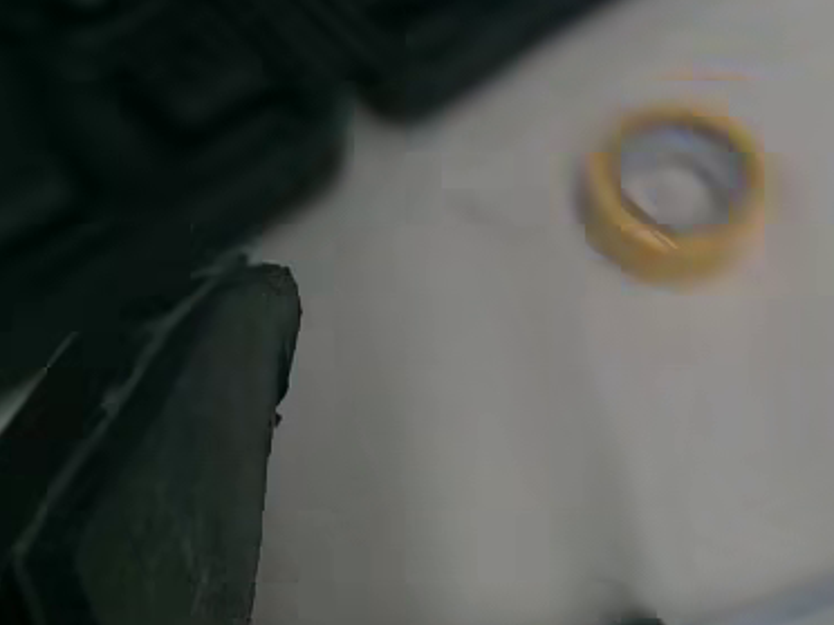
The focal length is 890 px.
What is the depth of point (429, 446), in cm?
19.6
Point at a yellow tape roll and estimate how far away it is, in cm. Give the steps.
Pixel: (675, 182)
Edges: (584, 194), (765, 194)
Span in the image = 765 - 584 = 181 px
Actual span ~ 4.7 cm
Distance from the camera = focal length * actual span / span in the image = 890 * 4.7 / 181 = 23.1 cm
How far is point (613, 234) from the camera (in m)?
0.219
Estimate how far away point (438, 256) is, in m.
0.220
